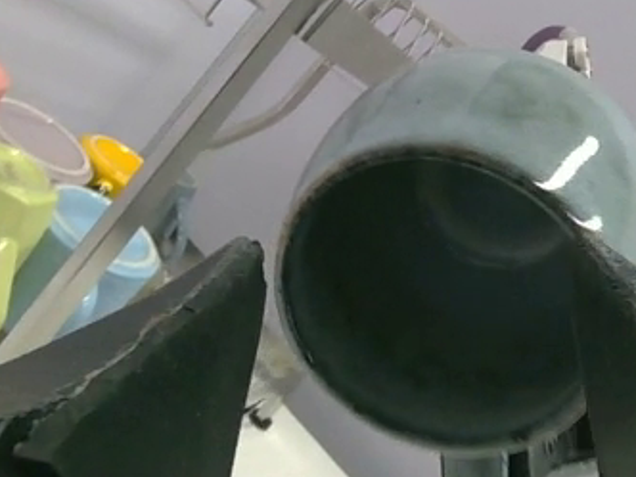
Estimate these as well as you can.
### Tell me if pixel (320, 359) is nearer to the camera than 26 centimeters.
a) Yes
b) No
a

### What's the range from the camera to pixel (535, 386)?
a) 6 centimeters
b) 18 centimeters
c) 10 centimeters
d) 30 centimeters
b

### distance from camera to pixel (202, 412)?
a) 6 centimeters
b) 35 centimeters
c) 11 centimeters
d) 20 centimeters
c

